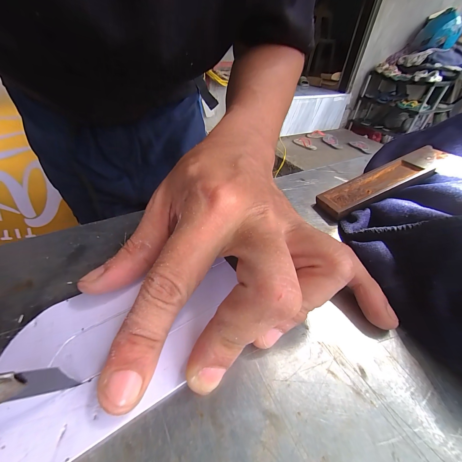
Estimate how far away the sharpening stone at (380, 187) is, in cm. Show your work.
Edge pixels: (321, 212), (441, 152)
Actual size ≈ 10.9 cm
Size in the image = √((441 − 321)² + (212 − 152)²) = 134 px
Focal length ≈ 220 px
Distance = focal length × actual size ÷ size in the image = 220 × 10.9 ÷ 134 = 17.9 cm
